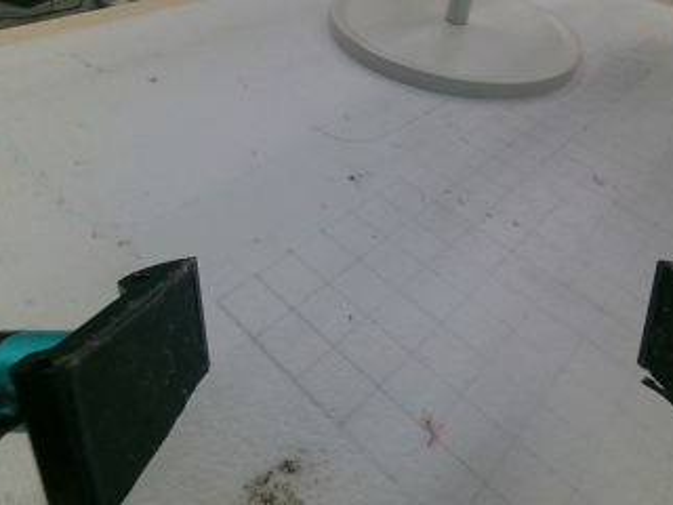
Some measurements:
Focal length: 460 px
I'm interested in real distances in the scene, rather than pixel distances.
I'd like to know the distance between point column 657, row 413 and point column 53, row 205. 27.3 cm
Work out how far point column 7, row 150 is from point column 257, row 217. 13.7 cm
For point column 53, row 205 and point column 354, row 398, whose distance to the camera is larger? point column 53, row 205
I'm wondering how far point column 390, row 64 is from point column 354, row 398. 24.1 cm
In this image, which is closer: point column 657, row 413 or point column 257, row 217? point column 657, row 413
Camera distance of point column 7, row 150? 24.8 cm
